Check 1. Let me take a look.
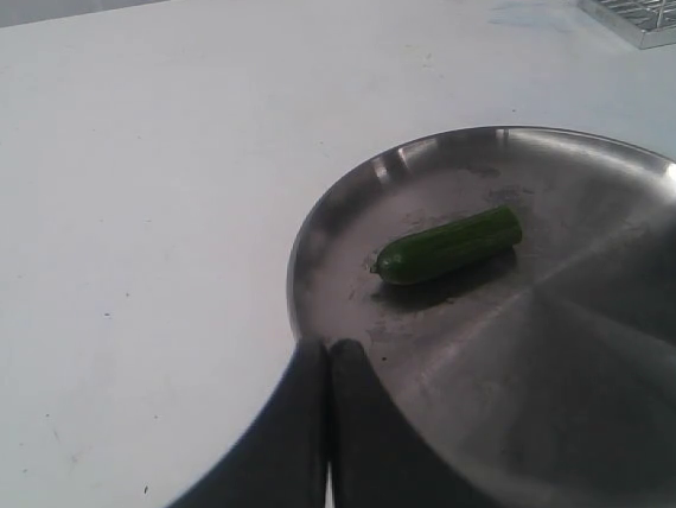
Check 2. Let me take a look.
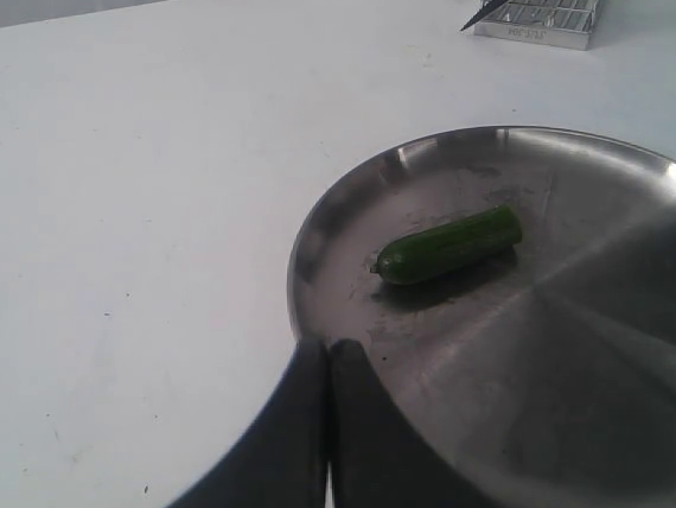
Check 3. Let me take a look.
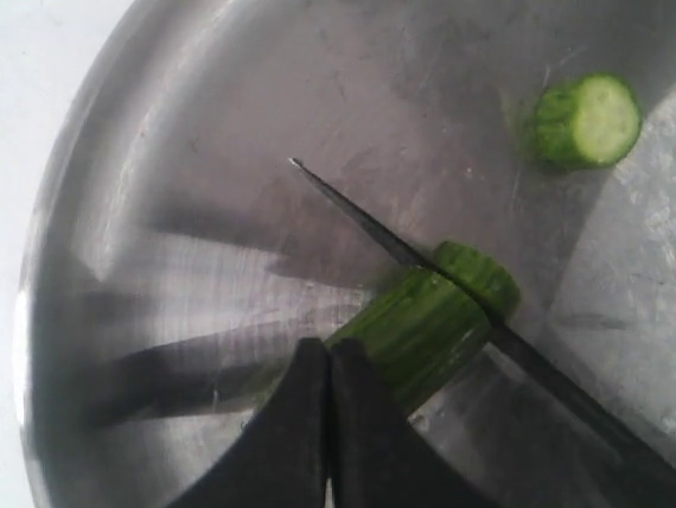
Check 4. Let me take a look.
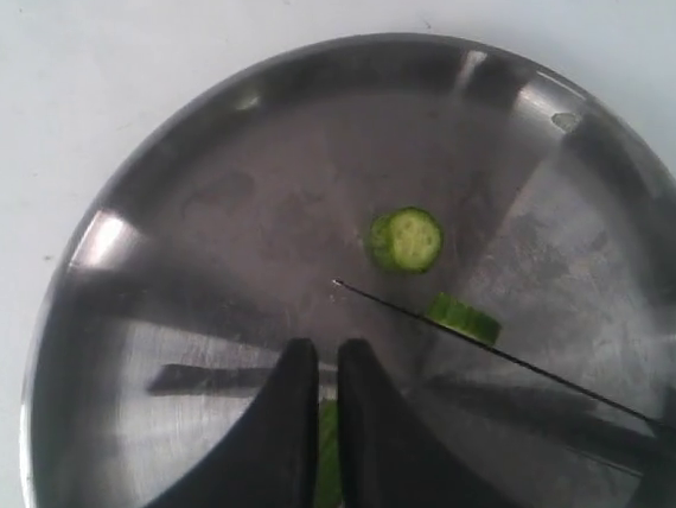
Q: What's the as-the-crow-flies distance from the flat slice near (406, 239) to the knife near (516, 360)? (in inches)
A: 2.7 inches.
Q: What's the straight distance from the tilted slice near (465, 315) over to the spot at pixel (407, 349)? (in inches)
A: 1.0 inches.
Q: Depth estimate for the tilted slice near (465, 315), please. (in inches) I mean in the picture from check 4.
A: 9.0 inches.
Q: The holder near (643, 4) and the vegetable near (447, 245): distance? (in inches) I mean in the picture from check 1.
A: 16.7 inches.
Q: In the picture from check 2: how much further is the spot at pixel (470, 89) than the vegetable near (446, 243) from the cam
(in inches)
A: 6.3 inches.
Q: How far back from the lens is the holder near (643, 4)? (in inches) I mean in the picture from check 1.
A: 22.4 inches.
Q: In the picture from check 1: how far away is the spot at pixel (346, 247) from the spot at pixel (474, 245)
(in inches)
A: 2.9 inches.
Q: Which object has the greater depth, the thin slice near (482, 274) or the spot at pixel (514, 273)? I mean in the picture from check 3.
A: The spot at pixel (514, 273).
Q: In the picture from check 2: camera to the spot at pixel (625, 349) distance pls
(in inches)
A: 11.0 inches.
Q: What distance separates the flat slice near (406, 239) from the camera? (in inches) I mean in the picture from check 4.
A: 8.4 inches.
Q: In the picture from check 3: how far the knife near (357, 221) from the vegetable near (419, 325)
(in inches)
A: 1.4 inches.
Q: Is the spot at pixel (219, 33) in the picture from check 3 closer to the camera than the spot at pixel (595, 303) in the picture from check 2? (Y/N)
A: Y.
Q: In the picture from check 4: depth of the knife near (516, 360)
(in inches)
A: 9.2 inches.
